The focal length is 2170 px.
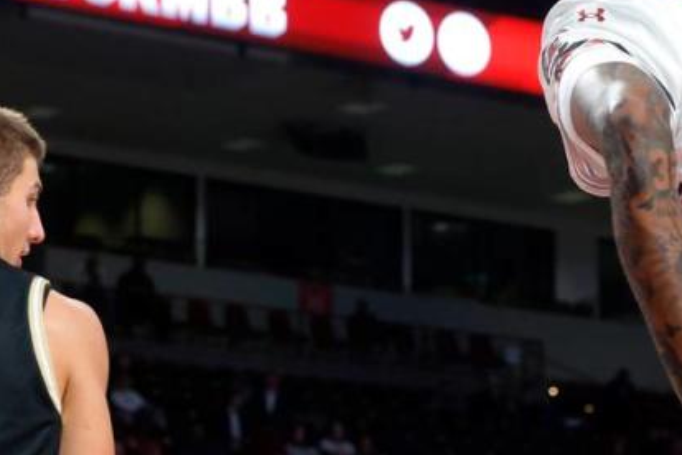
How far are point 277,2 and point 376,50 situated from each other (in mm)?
1113

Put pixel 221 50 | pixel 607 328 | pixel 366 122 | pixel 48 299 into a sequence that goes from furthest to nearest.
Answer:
pixel 607 328 > pixel 366 122 > pixel 221 50 > pixel 48 299

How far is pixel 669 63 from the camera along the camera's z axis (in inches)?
177

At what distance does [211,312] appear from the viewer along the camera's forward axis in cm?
2413

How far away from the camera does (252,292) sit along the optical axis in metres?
25.4

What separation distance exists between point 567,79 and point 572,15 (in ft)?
0.65

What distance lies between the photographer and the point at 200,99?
74.4 feet

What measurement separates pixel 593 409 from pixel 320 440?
528cm

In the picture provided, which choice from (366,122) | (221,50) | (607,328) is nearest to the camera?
(221,50)

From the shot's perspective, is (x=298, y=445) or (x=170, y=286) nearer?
(x=298, y=445)

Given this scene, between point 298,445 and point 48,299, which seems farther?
point 298,445

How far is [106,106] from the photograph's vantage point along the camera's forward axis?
23.2m

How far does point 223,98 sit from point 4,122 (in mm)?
18852

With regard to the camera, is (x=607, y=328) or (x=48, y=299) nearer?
(x=48, y=299)

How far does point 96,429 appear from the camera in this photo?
12.2 feet

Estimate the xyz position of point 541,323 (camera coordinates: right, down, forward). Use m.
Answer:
(2.58, 1.25, 28.01)

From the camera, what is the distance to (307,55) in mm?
19777

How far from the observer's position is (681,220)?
4.21 metres

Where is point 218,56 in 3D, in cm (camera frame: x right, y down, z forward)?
(-115, -161, 2051)

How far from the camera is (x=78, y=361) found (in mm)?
3684

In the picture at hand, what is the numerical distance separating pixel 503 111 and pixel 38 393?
63.3ft

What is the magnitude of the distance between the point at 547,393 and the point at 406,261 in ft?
9.37

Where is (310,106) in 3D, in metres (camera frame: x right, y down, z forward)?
(-0.32, -1.28, 23.00)
